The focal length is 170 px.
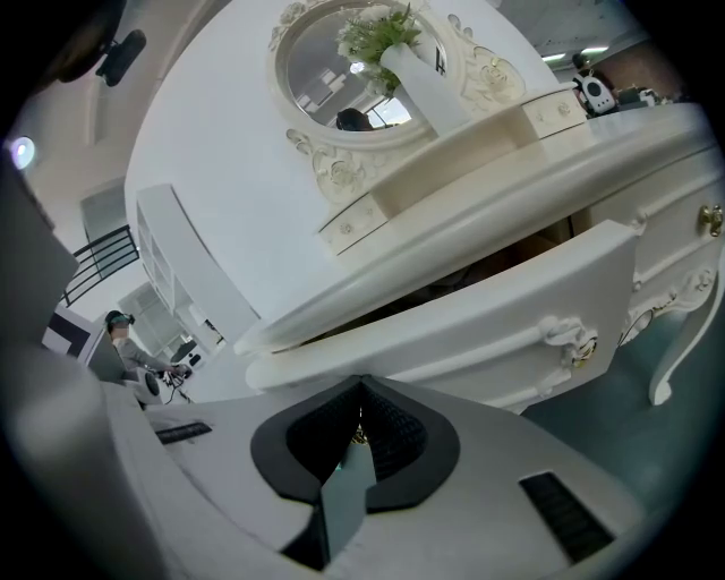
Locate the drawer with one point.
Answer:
[486, 322]

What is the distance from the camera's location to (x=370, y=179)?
1.361ft

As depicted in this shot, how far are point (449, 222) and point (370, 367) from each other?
0.325 feet

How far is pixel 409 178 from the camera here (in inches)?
14.04

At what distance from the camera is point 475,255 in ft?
0.284

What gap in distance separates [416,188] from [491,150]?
0.201 meters

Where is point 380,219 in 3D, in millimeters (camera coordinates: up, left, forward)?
(156, -39, 362)

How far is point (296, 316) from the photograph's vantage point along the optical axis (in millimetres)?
140

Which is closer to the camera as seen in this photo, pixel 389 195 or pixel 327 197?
pixel 389 195

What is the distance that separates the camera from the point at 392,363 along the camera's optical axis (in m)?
0.100

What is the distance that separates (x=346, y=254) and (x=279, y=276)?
449mm

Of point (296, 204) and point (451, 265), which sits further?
point (296, 204)

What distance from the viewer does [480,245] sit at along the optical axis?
8.2cm

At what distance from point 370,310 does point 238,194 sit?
79.3cm

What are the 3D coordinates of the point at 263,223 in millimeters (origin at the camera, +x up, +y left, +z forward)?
(260, 393, 598)

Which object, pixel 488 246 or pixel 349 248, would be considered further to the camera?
pixel 349 248

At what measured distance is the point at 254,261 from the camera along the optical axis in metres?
0.726

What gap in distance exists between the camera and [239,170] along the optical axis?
1.648 ft
